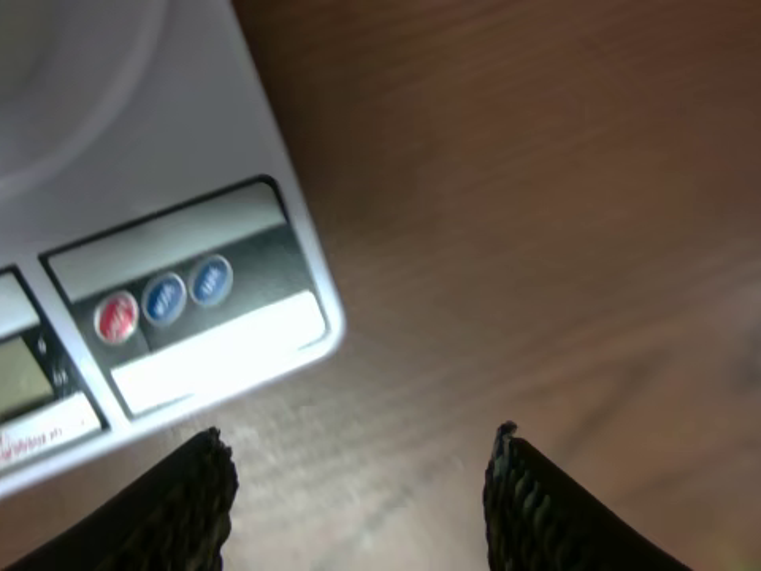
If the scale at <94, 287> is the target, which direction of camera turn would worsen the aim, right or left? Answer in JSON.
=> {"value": "right"}
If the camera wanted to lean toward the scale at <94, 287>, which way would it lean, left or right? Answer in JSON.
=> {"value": "left"}
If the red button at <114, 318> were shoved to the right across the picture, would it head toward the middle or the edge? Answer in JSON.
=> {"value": "the middle"}
